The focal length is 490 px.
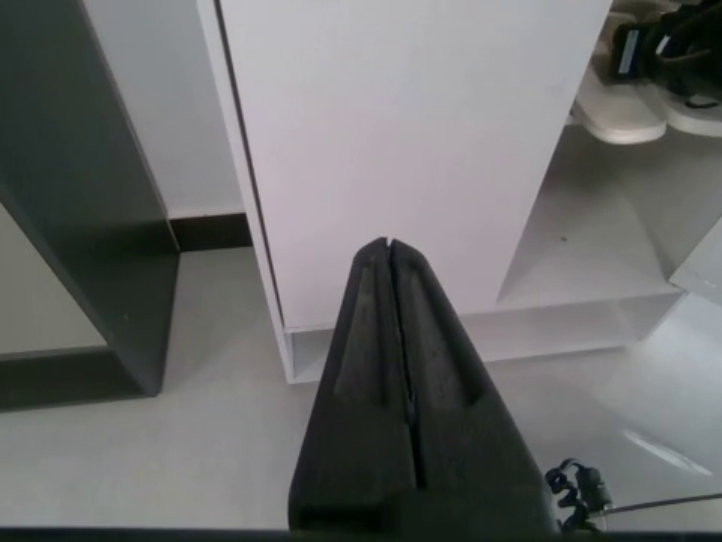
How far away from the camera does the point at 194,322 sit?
0.71 m

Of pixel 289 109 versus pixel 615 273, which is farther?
pixel 615 273

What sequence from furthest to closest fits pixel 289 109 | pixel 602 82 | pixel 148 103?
pixel 148 103
pixel 602 82
pixel 289 109

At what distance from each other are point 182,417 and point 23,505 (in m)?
0.19

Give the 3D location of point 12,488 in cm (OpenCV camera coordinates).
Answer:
(-40.7, 25.4, 55.5)

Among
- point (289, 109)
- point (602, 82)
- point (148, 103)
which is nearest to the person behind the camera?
point (289, 109)

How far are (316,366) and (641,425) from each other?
419mm

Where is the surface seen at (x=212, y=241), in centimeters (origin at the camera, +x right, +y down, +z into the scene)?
(-23.9, -4.7, 78.5)

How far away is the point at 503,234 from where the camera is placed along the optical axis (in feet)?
1.53

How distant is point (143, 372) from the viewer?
1.917ft

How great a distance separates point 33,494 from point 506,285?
0.60 m

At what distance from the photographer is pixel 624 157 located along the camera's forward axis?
0.66 m

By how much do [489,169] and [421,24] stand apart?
0.14 m

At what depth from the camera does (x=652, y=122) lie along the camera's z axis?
41.4cm

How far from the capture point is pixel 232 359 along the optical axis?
2.201 ft

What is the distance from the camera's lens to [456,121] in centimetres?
36.1

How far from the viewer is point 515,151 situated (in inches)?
15.40

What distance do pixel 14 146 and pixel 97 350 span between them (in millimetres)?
239

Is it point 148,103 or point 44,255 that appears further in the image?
point 148,103

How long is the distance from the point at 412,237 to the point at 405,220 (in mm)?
24

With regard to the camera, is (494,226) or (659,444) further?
(659,444)

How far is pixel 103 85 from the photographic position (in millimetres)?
543

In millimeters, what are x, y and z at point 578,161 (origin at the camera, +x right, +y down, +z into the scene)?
(311, -156, 712)
